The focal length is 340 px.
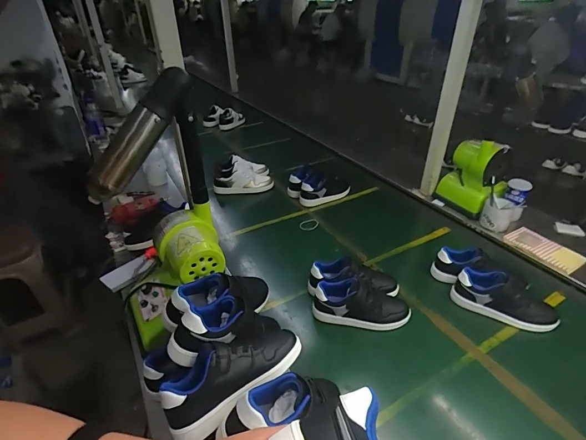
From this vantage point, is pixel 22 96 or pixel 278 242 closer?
pixel 278 242

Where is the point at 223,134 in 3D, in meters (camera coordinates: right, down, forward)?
(-0.396, -0.487, 1.953)

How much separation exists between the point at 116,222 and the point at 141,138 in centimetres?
64.3

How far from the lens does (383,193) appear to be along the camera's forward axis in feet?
4.36

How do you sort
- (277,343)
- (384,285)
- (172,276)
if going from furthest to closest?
1. (384,285)
2. (172,276)
3. (277,343)

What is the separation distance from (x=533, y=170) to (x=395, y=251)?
1159 millimetres

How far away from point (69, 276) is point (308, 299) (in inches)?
63.47

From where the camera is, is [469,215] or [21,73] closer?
[469,215]

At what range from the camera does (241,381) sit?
516 millimetres

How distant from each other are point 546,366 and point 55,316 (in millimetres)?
1768

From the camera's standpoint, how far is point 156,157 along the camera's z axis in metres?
1.27

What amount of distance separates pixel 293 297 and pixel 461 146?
2.571ft

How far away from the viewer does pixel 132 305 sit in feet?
2.52

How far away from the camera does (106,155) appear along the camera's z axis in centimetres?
58.9

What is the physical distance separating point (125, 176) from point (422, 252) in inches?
41.87

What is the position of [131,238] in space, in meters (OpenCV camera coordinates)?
(-0.472, 0.053, 1.004)

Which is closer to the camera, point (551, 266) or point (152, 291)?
point (152, 291)

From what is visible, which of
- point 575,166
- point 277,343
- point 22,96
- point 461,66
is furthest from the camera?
point 575,166

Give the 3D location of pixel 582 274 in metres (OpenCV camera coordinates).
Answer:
(0.759, 0.143, 0.902)

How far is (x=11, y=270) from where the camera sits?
1.35 m

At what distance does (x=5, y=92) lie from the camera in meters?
1.41

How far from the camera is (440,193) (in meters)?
1.22

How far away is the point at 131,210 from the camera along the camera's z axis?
1.14 metres
